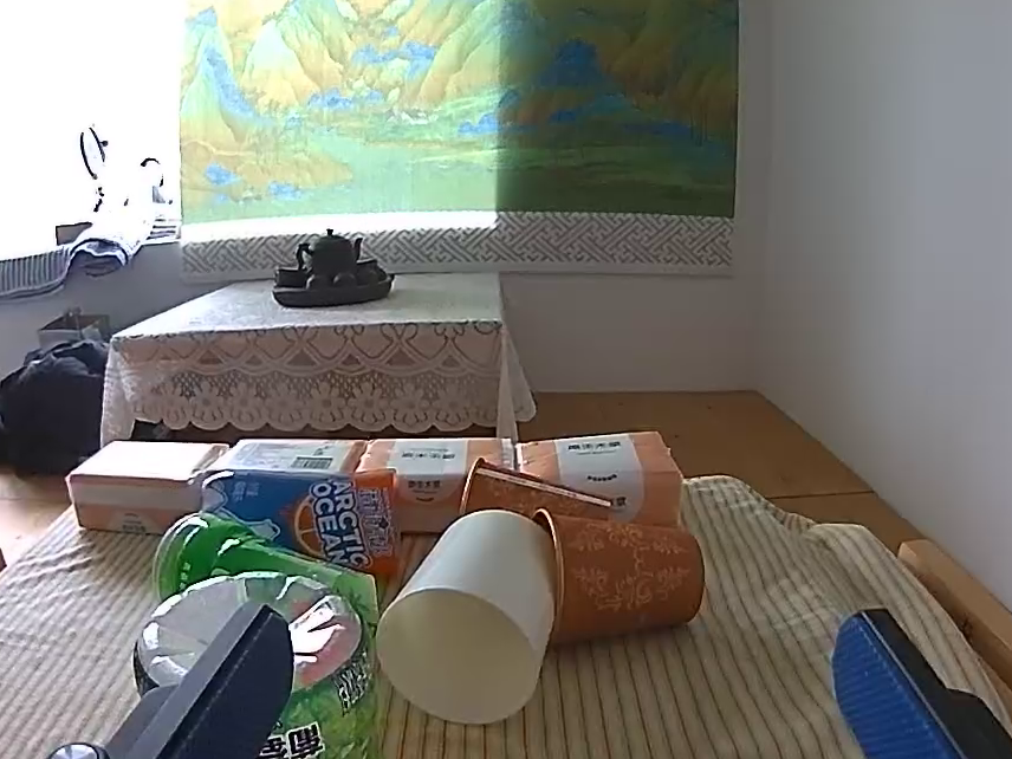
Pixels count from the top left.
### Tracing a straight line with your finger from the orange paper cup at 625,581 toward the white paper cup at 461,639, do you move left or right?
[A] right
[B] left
B

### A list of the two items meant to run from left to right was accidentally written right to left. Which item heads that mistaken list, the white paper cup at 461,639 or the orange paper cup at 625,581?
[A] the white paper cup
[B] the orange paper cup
B

